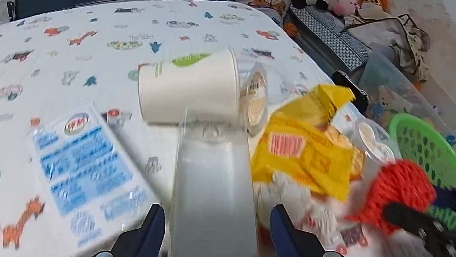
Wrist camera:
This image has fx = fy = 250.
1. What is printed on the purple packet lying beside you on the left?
That packet is blue and white, not purple; it has white printing on it.
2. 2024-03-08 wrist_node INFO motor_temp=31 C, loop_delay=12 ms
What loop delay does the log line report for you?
The log line reports a loop delay of 12 ms.
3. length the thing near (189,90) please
Around 83 mm, longest side.
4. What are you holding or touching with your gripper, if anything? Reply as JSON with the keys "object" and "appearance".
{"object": "long rectangular piece, possibly a container", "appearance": "clear or translucent plastic"}
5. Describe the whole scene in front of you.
I'm looking at a cluttered surface covered with a white cloth printed with small colourful animals and vehicles. Various packets, containers and a bundle of red yarn are spread across it. More belongings, including a few soft toys, are visible in the background.
